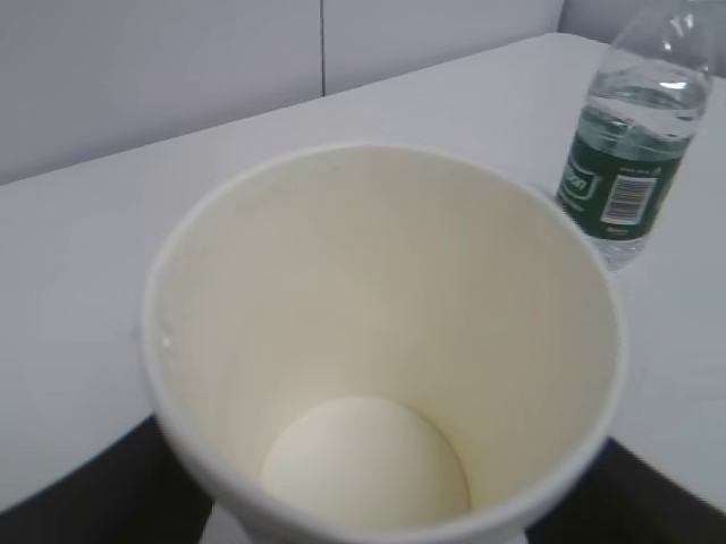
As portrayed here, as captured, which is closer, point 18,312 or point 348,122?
point 18,312

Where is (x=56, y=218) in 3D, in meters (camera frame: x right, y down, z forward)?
(-0.190, -0.022, 0.349)

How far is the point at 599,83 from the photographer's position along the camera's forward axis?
263 millimetres

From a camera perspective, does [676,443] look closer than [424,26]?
Yes

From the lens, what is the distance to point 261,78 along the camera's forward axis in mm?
471

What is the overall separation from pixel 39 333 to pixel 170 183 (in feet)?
0.476

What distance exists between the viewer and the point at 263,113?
1.555 feet

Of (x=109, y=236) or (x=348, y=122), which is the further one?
(x=348, y=122)

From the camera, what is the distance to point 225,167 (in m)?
0.405

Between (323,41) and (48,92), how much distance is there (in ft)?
0.736

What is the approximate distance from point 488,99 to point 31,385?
1.403ft

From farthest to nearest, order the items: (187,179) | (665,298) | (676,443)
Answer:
1. (187,179)
2. (665,298)
3. (676,443)

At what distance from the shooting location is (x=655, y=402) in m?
0.259

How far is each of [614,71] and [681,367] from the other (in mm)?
146

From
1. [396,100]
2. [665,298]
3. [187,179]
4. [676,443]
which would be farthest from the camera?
[396,100]

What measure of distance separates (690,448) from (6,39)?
433 millimetres

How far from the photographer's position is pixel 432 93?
52.2 cm

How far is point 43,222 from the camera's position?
0.345 m

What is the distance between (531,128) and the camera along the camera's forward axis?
475mm

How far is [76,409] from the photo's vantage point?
23.8 cm

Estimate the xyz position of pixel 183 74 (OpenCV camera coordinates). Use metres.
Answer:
(-0.137, -0.137, 0.428)

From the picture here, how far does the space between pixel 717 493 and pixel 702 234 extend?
0.199 meters

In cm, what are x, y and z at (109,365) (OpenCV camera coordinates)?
(-11.6, 5.1, 25.7)
